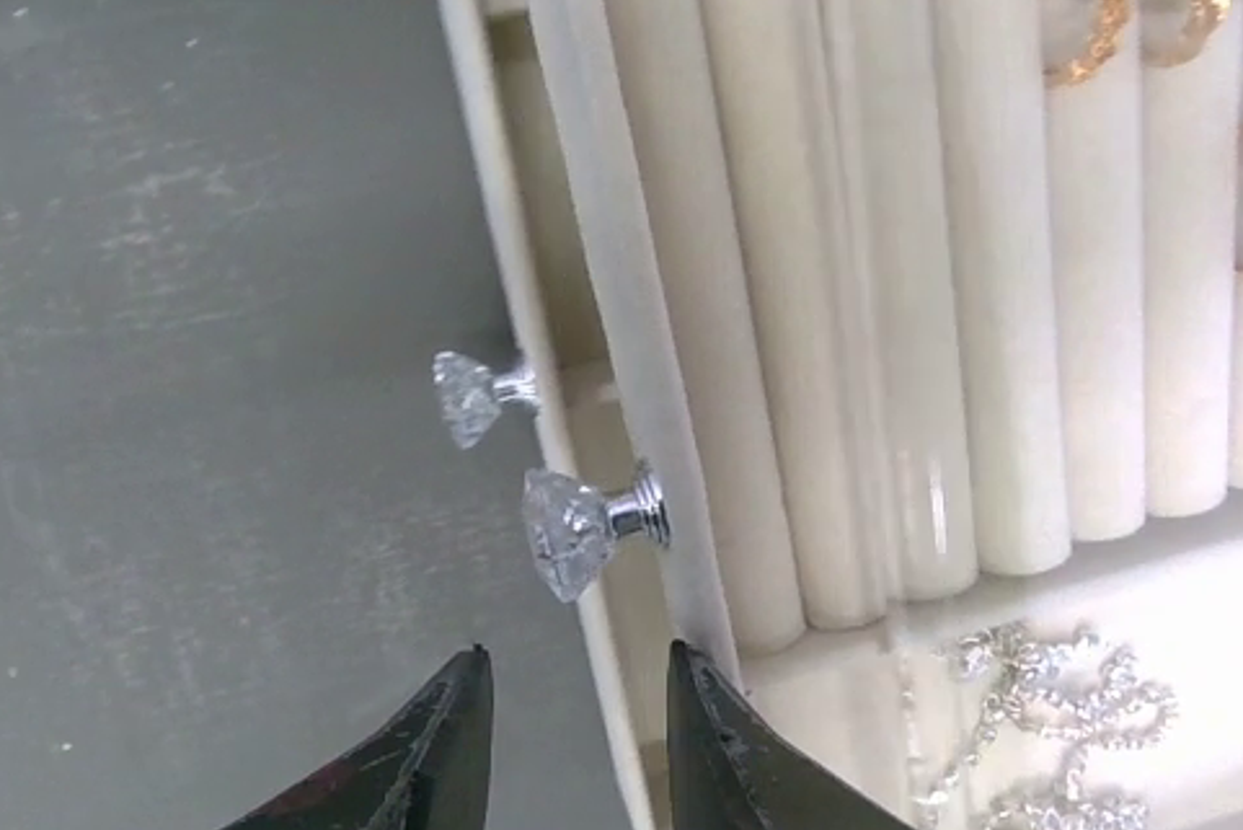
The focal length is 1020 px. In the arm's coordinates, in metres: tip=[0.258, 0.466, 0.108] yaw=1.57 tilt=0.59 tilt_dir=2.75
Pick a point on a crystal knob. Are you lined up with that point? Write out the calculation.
Crystal knob: pixel (471, 391)
Going straight down, the gripper lands at: (489, 494)
Offset right in the image ≈ -0.004 m
Offset up in the image ≈ 0.024 m
Image right, in the arm's axes = (cos(yaw), sin(yaw)) = (cos(1.57), sin(1.57)) = (0.001, 1.000)
Image up, in the arm's axes = (-sin(yaw), cos(yaw)) = (-1.000, 0.001)
Move = offset right × image right + offset up × image up = -0.004 × (0.001, 1.000) + 0.024 × (-1.000, 0.001) = (-0.024, -0.004) m
New position = tip + move = (0.258, 0.466) + (-0.024, -0.004) = (0.234, 0.462) m
Distance to move = √((-0.024)² + (-0.004)²) = 0.024 m
Lined up (within 0.02 m)? 0.024 ≥ 0.02, so no
